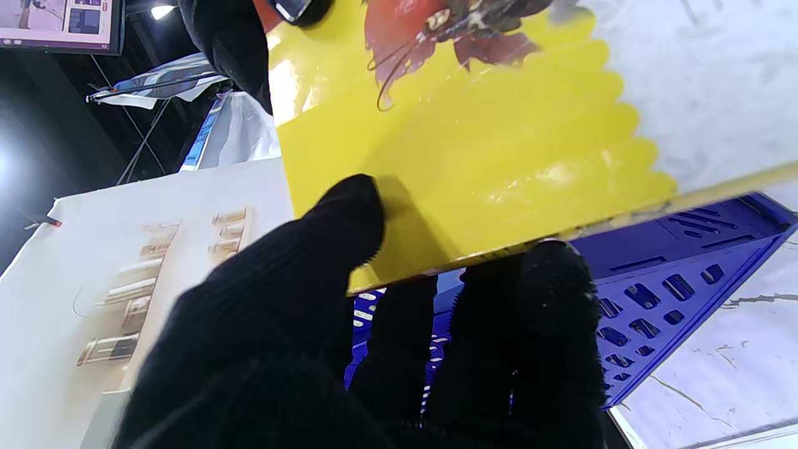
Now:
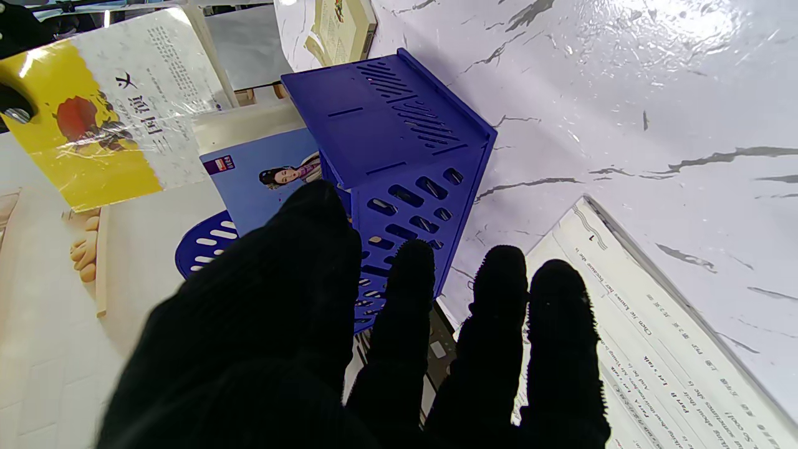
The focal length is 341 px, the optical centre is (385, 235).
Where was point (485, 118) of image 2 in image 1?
[773, 199]
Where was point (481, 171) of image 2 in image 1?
[753, 270]
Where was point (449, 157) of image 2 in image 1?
[721, 251]
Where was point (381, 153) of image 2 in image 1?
[622, 240]
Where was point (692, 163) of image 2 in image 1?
out of view
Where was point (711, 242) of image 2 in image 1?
out of view
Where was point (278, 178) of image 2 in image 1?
hidden
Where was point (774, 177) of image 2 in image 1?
out of view
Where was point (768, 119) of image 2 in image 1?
out of view
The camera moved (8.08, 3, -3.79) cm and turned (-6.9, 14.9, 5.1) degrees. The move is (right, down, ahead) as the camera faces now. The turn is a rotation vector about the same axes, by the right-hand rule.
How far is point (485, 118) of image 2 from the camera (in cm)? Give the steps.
In image 1: (773, 199)
Lens distortion: too large to triangulate
Depth ≈ 27.0 cm
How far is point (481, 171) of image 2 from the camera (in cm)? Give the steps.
In image 1: (753, 270)
Lens distortion: too large to triangulate
Depth ≈ 28.8 cm
